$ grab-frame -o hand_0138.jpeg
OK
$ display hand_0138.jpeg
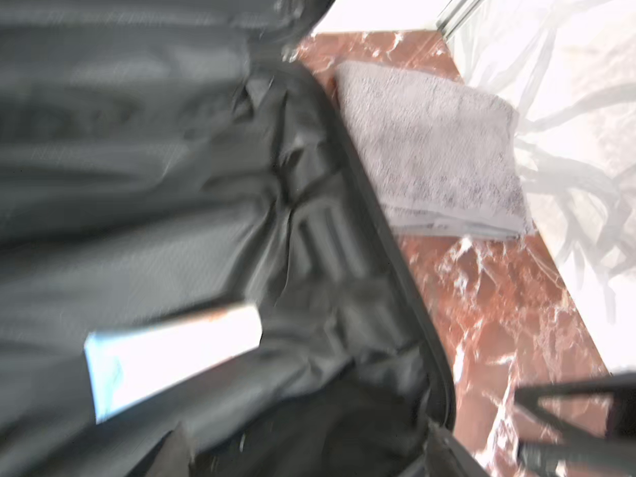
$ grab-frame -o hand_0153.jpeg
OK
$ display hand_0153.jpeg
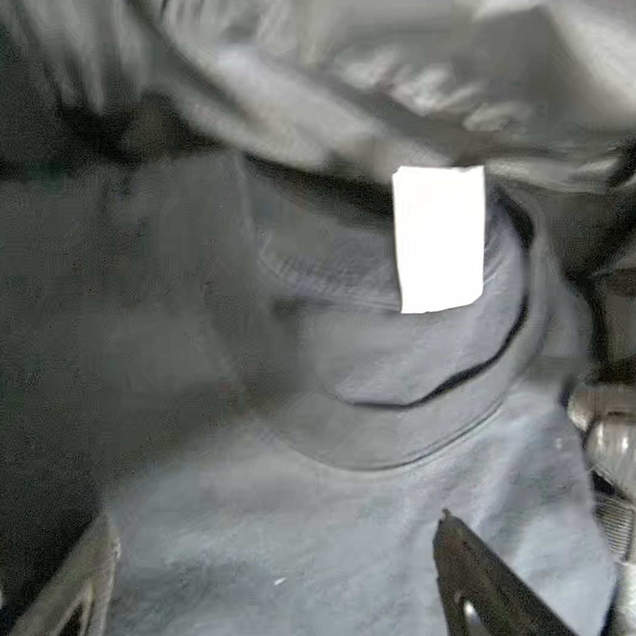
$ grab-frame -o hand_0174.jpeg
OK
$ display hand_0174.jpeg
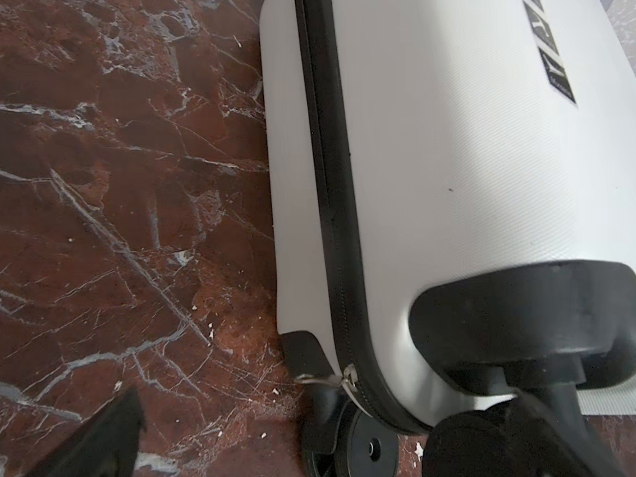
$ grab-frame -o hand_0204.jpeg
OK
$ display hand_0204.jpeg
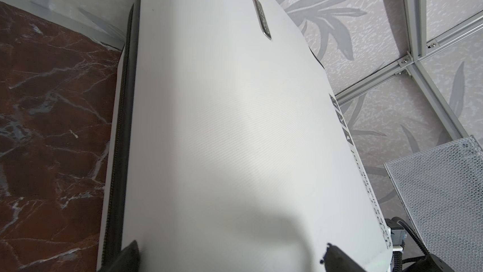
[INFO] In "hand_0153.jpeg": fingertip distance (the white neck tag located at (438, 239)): 0.107 meters
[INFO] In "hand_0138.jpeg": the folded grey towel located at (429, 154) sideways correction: Right by 0.166 meters
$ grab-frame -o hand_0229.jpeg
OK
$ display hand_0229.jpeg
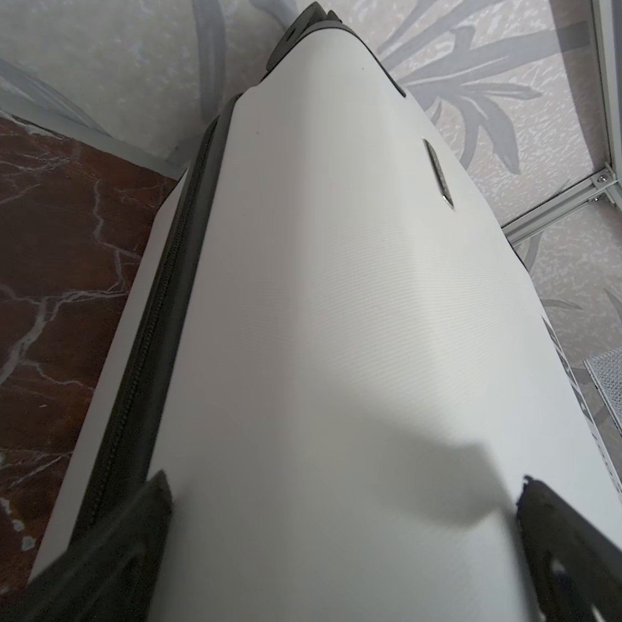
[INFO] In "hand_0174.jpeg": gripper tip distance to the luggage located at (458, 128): 0.118 meters
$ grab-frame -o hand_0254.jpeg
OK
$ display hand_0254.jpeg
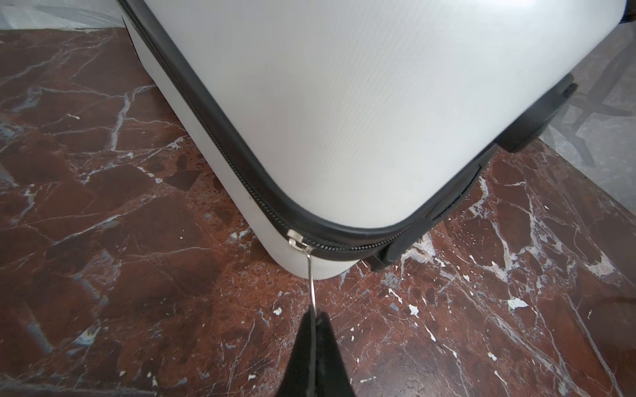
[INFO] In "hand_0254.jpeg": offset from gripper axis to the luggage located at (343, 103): Right by 0.009 meters, up by 0.082 meters
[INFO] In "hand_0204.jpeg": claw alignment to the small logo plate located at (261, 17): Right by 0.031 meters, up by 0.110 meters
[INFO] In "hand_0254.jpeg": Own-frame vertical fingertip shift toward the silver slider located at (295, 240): Up
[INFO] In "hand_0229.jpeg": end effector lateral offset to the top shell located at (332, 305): Left by 0.002 meters
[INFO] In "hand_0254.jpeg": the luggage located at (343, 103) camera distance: 0.065 meters
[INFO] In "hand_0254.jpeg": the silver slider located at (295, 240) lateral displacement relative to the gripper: Left by 0.009 meters
